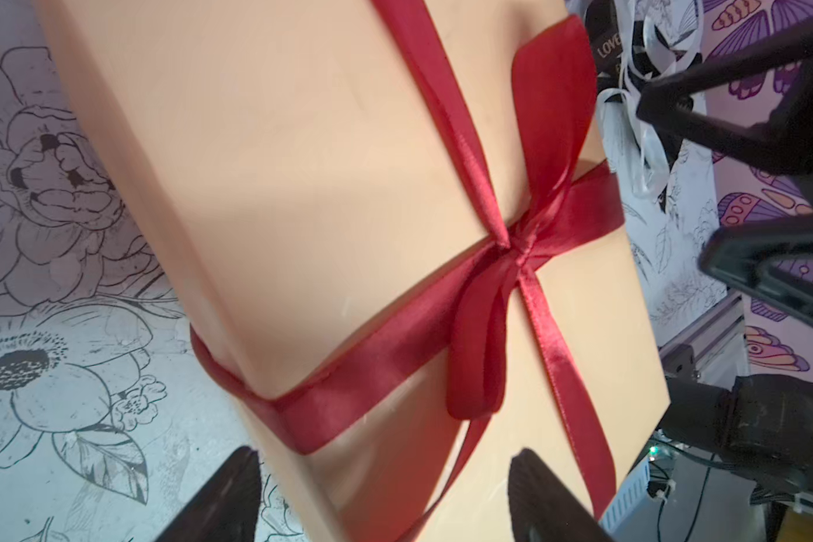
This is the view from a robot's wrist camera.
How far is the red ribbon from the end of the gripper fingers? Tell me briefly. About 4.5 cm.
